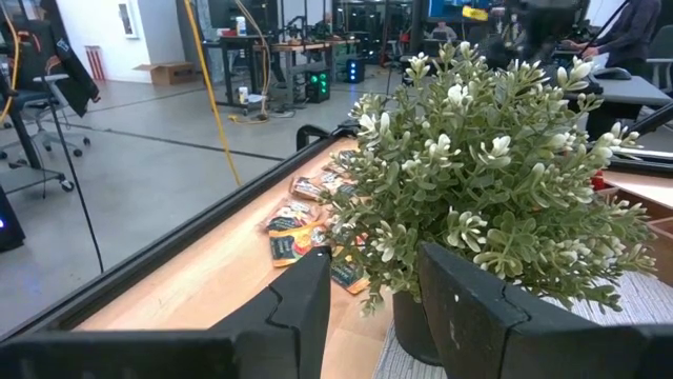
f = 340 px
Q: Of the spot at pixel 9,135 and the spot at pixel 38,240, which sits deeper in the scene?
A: the spot at pixel 9,135
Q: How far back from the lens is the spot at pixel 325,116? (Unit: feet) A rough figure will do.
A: approximately 13 feet
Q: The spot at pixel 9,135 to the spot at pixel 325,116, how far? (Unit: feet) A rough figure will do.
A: approximately 10 feet
